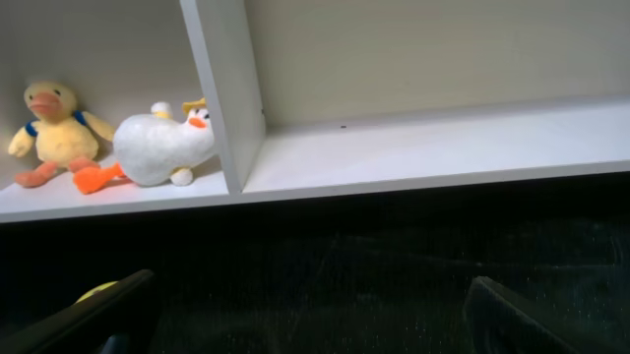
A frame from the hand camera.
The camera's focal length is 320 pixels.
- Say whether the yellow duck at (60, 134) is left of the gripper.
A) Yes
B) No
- A)
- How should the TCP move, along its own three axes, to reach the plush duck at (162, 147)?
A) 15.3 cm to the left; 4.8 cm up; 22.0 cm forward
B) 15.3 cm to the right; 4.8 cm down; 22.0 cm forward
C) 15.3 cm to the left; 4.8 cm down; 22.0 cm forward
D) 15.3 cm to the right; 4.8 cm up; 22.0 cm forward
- C)
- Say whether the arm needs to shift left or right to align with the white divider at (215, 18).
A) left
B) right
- A)
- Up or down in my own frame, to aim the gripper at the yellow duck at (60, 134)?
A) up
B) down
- B)
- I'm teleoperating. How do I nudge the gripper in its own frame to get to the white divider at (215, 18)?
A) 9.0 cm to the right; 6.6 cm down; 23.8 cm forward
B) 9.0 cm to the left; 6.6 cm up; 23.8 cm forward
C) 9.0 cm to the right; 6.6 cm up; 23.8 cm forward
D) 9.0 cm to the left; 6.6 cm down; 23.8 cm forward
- B)
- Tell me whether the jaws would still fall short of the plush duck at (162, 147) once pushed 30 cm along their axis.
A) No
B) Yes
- A)
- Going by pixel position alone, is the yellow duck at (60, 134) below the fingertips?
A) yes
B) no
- B)
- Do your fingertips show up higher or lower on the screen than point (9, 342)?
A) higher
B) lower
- A)
